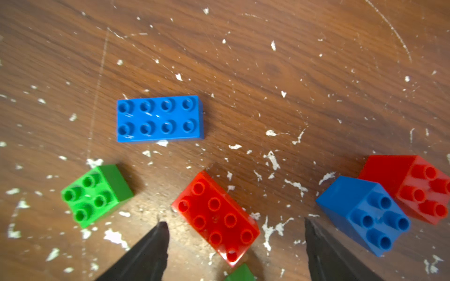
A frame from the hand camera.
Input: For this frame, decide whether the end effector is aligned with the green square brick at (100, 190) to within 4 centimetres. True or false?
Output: false
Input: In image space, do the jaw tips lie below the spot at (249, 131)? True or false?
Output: true
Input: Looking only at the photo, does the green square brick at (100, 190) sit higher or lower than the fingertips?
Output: higher
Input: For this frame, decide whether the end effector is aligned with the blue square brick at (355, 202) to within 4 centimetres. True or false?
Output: false
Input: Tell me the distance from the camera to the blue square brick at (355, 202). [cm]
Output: ~10.6 centimetres
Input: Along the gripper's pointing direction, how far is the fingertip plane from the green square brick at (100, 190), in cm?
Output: ~2.7 centimetres
